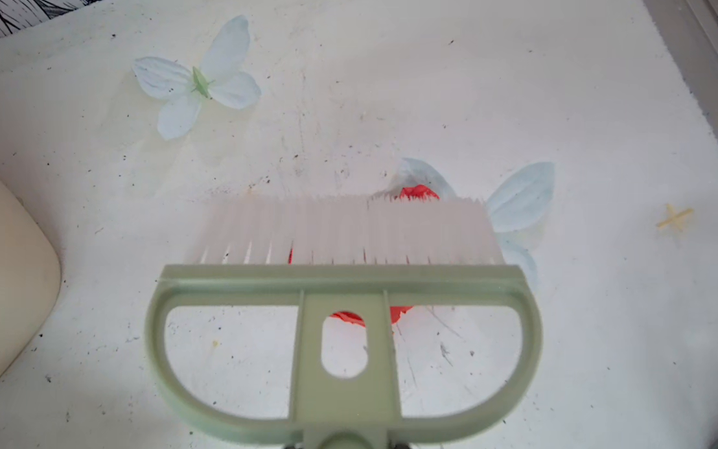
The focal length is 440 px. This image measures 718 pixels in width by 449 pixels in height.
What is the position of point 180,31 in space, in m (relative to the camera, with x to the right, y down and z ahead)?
(-0.153, -0.154, 0.366)

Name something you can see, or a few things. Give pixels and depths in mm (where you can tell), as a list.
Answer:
- scrap (416, 194)
- pale green brush (345, 291): 107 mm
- white bristles (341, 230)

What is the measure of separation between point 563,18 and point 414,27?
10.8 cm

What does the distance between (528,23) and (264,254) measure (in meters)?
0.298

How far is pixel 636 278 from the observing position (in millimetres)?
273

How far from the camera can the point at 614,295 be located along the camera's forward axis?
272mm

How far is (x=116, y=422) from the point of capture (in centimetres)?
29.0

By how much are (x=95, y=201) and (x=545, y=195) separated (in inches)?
13.11

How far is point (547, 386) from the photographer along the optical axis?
26.4 centimetres

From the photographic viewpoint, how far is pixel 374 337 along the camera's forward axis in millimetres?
102

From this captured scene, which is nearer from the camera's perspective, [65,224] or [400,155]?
[400,155]

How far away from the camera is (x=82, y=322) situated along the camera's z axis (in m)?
0.311

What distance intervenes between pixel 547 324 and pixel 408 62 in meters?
0.198

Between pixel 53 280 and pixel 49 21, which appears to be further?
pixel 49 21

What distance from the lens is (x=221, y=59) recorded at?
0.353 meters

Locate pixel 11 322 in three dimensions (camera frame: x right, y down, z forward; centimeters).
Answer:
(-23.2, 6.1, 28.3)

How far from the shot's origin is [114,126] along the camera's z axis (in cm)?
35.0

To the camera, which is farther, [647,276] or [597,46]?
[597,46]
